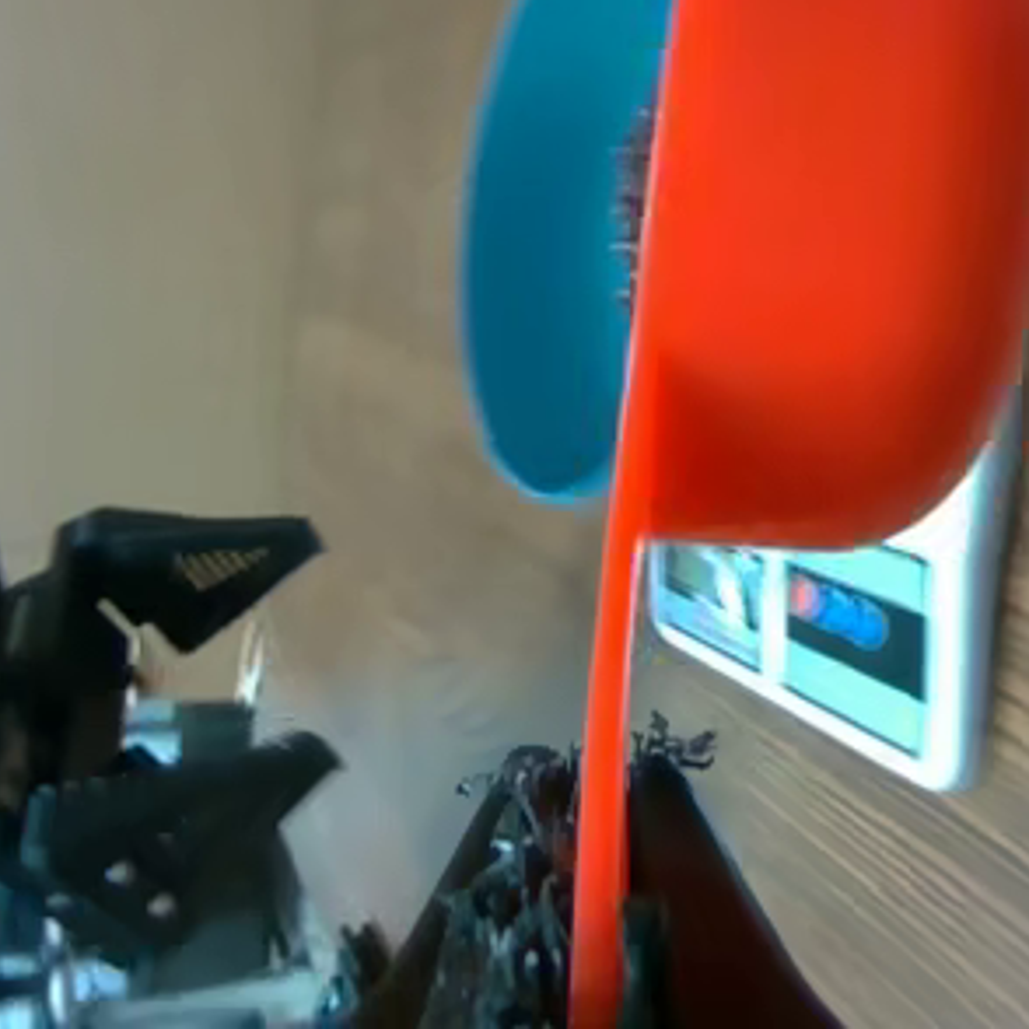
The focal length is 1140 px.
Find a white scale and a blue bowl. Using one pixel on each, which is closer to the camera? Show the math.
White scale: pixel (852, 631), depth ≈ 32.1 cm
Blue bowl: pixel (586, 29), depth ≈ 35.9 cm
Depths: 32.1 < 35.9
Closer to the camera: white scale
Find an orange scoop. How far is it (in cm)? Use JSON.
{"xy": [852, 190], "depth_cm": 9.4}
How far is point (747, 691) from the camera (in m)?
0.394
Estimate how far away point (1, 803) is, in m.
0.323
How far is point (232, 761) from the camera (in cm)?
32.5
